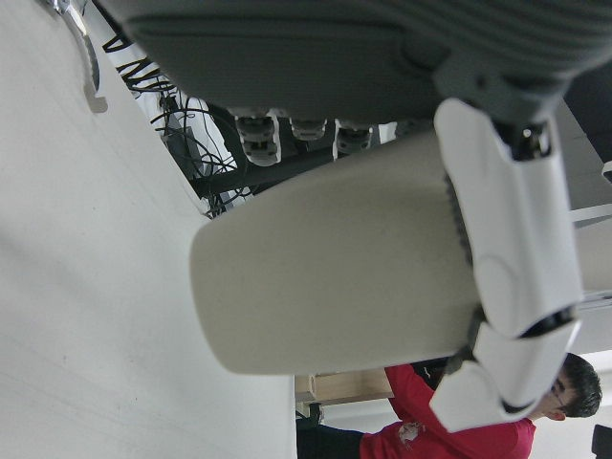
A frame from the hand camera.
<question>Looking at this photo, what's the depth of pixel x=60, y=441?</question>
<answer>About 0.362 m from the camera.</answer>
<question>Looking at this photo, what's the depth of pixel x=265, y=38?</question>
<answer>About 0.076 m from the camera.</answer>
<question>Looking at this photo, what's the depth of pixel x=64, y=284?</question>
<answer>About 0.403 m from the camera.</answer>
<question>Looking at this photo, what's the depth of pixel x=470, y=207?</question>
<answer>About 0.082 m from the camera.</answer>
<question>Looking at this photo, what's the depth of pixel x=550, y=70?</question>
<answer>About 0.063 m from the camera.</answer>
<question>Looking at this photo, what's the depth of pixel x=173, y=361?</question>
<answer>About 0.582 m from the camera.</answer>
